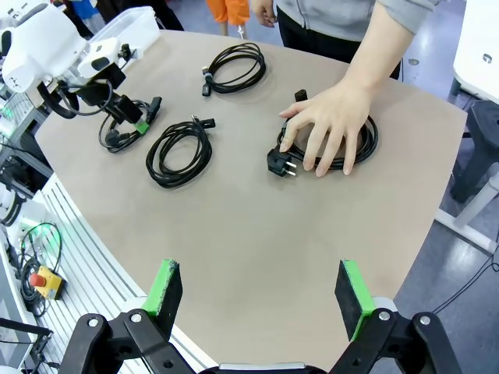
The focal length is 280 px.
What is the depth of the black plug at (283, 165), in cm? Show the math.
Actual size ~ 5.6 cm
Opposite edges: (268, 153), (295, 175)
Apparent size = sqrt((295 - 268)**2 + (175 - 153)**2) = 35 px
Depth = focal length * actual size / apparent size = 280 * 5.6 / 35 = 44.8 cm
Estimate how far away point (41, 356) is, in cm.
54.0
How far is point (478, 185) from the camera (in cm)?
108.1
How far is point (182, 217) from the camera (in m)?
0.483
